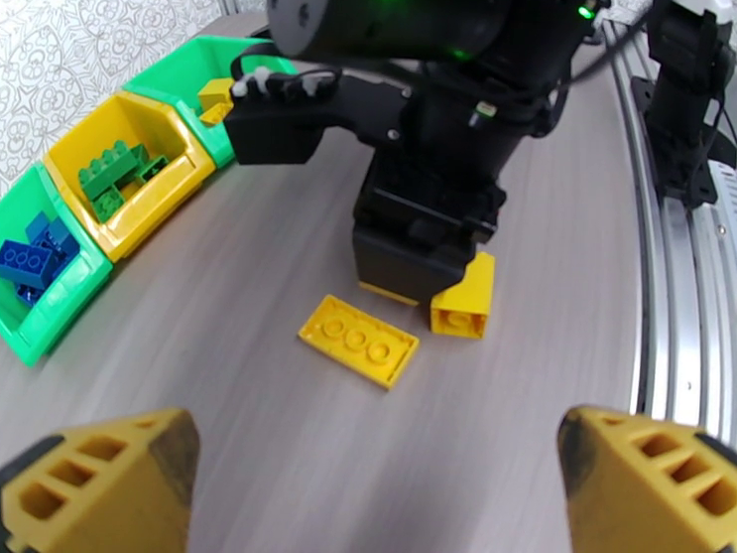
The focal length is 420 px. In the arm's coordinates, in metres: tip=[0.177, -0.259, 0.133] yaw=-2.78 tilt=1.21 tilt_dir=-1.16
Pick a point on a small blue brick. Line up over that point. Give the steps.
Small blue brick: at (23, 264)
Where the gripper would land: (406, 492)
Error right in the image ~ -0.315 m
Error up in the image ~ 0.131 m
Image right, in the arm's axes = (cos(yaw), sin(yaw)) = (cos(-2.78), sin(-2.78)) = (-0.935, -0.354)
Image up, in the arm's axes = (-sin(yaw), cos(yaw)) = (0.354, -0.935)
Move = error right * image right + error up * image up = -0.315 * (-0.935, -0.354) + 0.131 * (0.354, -0.935) = (0.341, -0.011) m
New position = tip + move = (0.177, -0.259) + (0.341, -0.011) = (0.518, -0.270) m
Distance to move = sqrt(0.341**2 + (-0.011)**2) = 0.341 m
Lined up before moving (within 0.02 m)? 0.341 >= 0.02, so no
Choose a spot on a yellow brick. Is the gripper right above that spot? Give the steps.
Yellow brick: at (373, 348)
Where the gripper would land: (406, 492)
Error right in the image ~ -0.015 m
Error up in the image ~ 0.082 m
Image right, in the arm's axes = (cos(yaw), sin(yaw)) = (cos(-2.78), sin(-2.78)) = (-0.935, -0.354)
Image up, in the arm's axes = (-sin(yaw), cos(yaw)) = (0.354, -0.935)
Move = error right * image right + error up * image up = -0.015 * (-0.935, -0.354) + 0.082 * (0.354, -0.935) = (0.043, -0.071) m
New position = tip + move = (0.177, -0.259) + (0.043, -0.071) = (0.220, -0.330) m
Distance to move = sqrt(0.043**2 + (-0.071)**2) = 0.083 m
Lined up (within 0.02 m)? 0.083 >= 0.02, so no
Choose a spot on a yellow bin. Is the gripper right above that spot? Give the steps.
Yellow bin: at (136, 120)
Where the gripper would land: (406, 492)
Error right in the image ~ -0.256 m
Error up in the image ~ 0.314 m
Image right, in the arm's axes = (cos(yaw), sin(yaw)) = (cos(-2.78), sin(-2.78)) = (-0.935, -0.354)
Image up, in the arm's axes = (-sin(yaw), cos(yaw)) = (0.354, -0.935)
Move = error right * image right + error up * image up = -0.256 * (-0.935, -0.354) + 0.314 * (0.354, -0.935) = (0.351, -0.203) m
New position = tip + move = (0.177, -0.259) + (0.351, -0.203) = (0.528, -0.462) m
Distance to move = sqrt(0.351**2 + (-0.203)**2) = 0.405 m
Lined up (within 0.02 m)? 0.405 >= 0.02, so no
